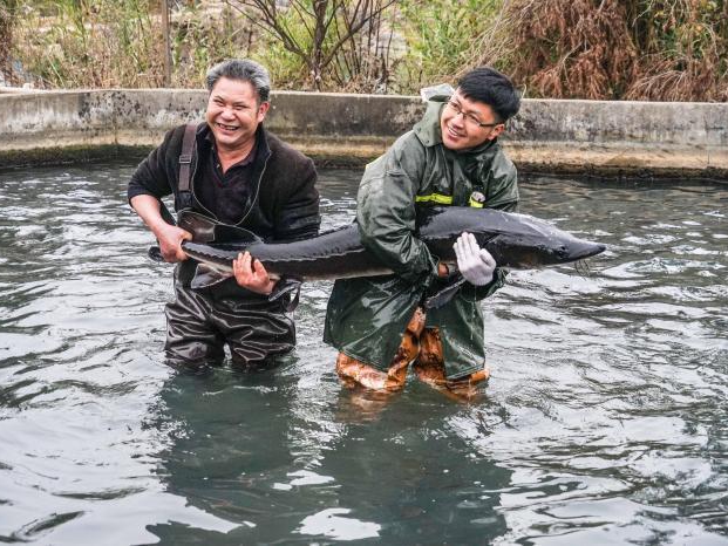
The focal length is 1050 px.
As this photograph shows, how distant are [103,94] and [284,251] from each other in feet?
27.2

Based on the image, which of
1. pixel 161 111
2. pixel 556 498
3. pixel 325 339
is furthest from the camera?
pixel 161 111

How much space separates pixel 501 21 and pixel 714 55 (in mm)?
2883

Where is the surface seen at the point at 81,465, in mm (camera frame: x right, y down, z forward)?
(-1359, 928, 5067)

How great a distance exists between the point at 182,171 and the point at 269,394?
54.8 inches

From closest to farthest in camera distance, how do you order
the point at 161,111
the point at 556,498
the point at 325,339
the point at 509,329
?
the point at 556,498 → the point at 325,339 → the point at 509,329 → the point at 161,111

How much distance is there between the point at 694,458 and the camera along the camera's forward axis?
206 inches

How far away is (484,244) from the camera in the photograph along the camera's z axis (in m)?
5.23

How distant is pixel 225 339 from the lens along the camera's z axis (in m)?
6.19

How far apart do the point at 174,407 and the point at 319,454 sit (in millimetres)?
1009

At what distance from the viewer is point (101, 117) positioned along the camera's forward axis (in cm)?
1317

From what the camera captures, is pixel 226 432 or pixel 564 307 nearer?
pixel 226 432

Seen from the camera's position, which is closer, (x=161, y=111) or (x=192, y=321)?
(x=192, y=321)

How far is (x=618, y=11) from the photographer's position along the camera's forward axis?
13978 mm

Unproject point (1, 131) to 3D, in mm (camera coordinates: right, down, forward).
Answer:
(-4313, -1682, 12535)

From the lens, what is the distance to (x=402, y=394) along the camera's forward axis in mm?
5981

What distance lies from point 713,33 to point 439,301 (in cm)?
992

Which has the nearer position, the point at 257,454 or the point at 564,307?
the point at 257,454

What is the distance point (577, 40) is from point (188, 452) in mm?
10146

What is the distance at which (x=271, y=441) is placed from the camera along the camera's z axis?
18.0 feet

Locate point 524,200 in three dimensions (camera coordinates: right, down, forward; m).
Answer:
(1.71, -0.77, 11.20)

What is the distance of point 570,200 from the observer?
442 inches

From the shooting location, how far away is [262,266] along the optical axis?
561 centimetres
